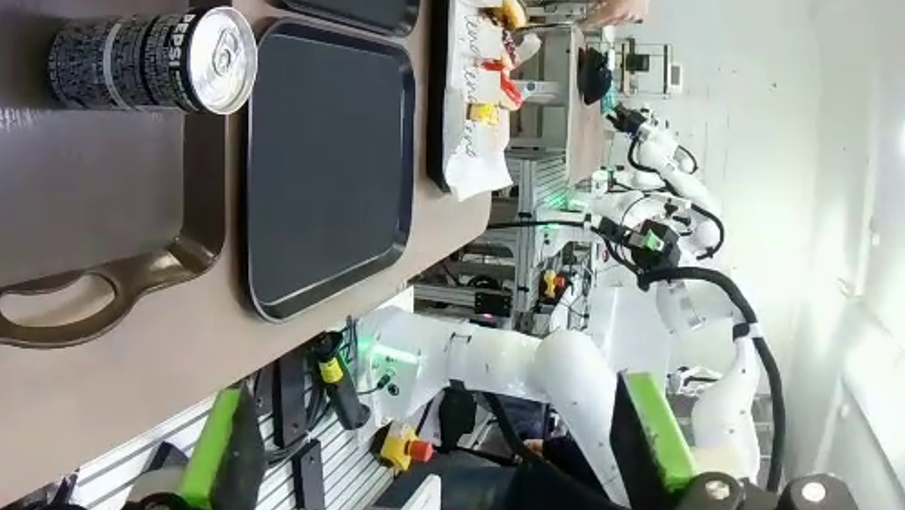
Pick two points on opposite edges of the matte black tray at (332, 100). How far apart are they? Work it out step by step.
Physical size ~ 26.7 cm
Opposite edges: (325, 297), (331, 29)
Apparent size = sqrt((331 - 325)**2 + (297 - 29)**2) = 268 px
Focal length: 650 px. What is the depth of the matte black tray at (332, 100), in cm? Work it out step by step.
Distance = focal length * physical size / apparent size = 650 * 26.7 / 268 = 64.8 cm
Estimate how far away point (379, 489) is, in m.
1.24
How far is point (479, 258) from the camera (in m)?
3.27
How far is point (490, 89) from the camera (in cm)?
96.0
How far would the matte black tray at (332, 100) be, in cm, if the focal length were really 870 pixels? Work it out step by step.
Distance = focal length * physical size / apparent size = 870 * 26.7 / 268 = 86.7 cm
